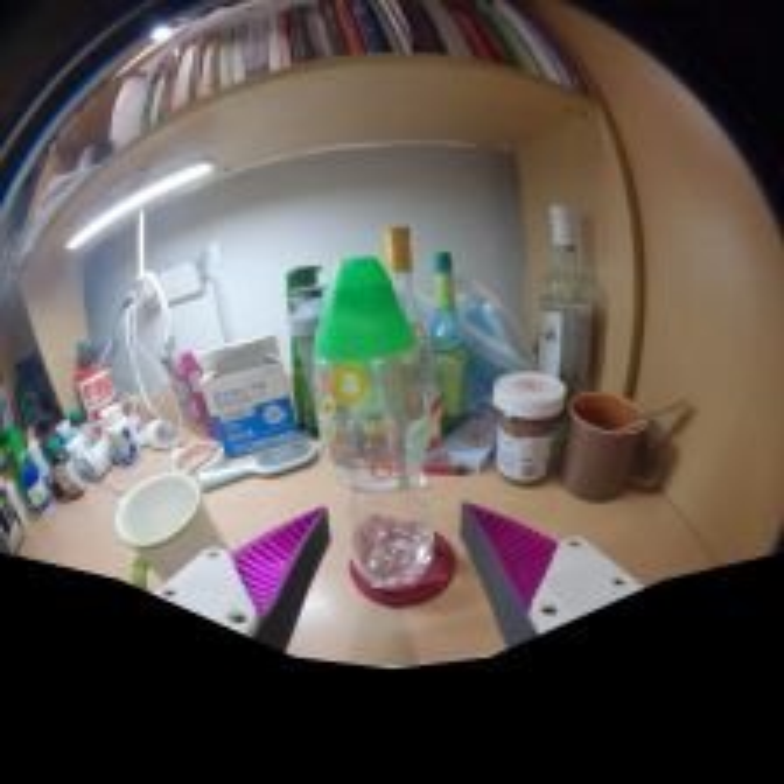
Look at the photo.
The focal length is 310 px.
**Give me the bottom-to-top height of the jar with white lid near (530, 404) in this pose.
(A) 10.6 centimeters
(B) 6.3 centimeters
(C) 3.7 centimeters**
A

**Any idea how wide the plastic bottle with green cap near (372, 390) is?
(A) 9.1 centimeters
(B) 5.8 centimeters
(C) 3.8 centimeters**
B

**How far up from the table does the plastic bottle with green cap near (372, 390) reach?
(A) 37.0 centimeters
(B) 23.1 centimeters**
B

